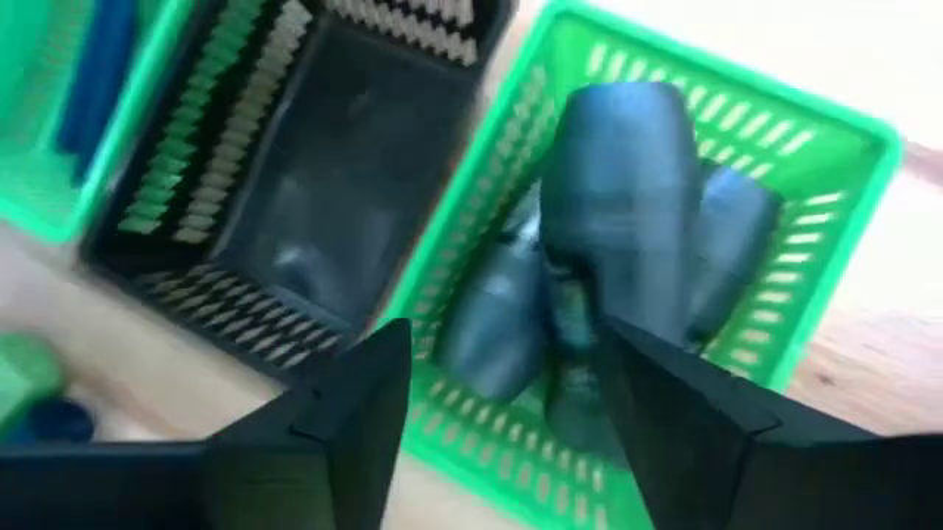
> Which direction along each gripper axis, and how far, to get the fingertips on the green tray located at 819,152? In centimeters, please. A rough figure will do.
right: 10, up: 4 and forward: 5
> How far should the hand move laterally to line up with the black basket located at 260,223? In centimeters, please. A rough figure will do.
left: 11
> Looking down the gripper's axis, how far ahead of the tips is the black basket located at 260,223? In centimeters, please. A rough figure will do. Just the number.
12
